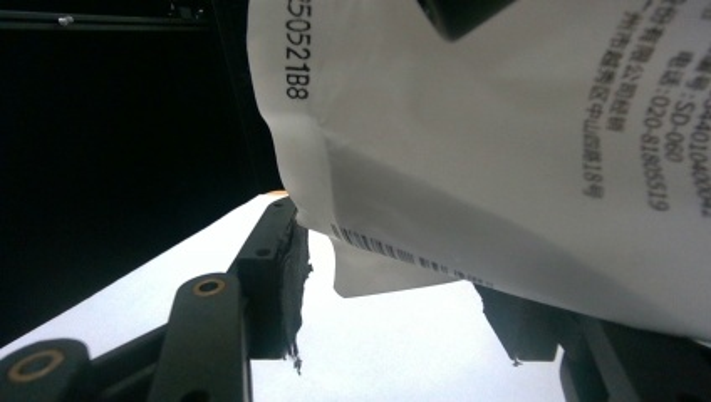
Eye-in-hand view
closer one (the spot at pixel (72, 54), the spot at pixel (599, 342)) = The spot at pixel (599, 342)
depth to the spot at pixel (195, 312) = 6.2 cm
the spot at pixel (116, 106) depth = 79.8 cm
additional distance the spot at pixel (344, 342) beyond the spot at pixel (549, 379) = 5.0 cm
